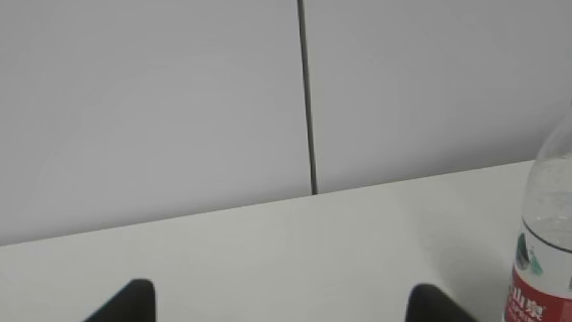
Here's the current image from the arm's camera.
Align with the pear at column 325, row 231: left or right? Not in the image.
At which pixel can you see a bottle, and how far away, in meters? column 559, row 261, 0.293 metres
